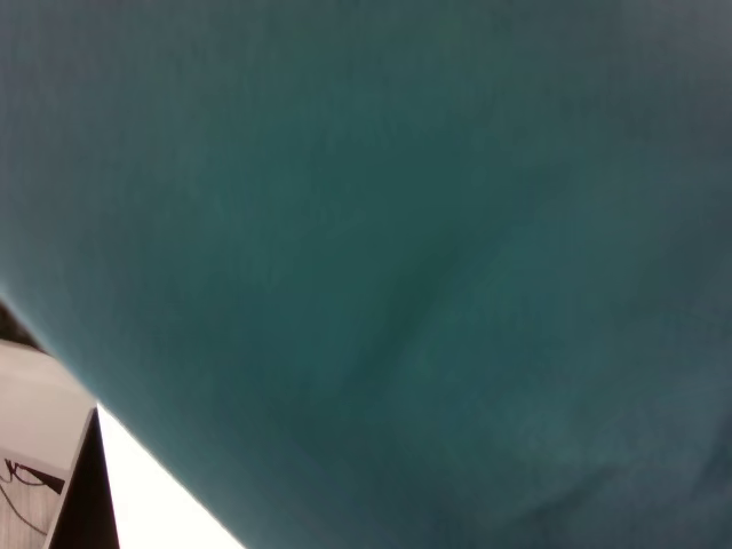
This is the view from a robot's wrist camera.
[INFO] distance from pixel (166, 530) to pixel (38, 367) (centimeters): 136
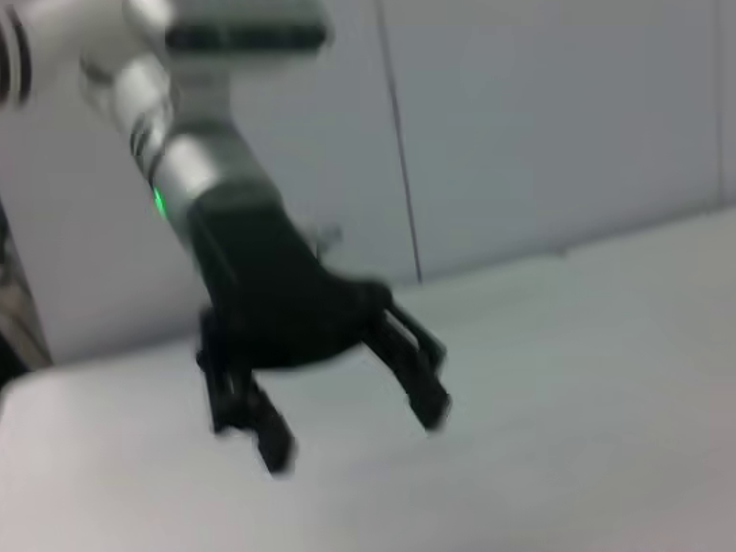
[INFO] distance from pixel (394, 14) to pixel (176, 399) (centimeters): 43
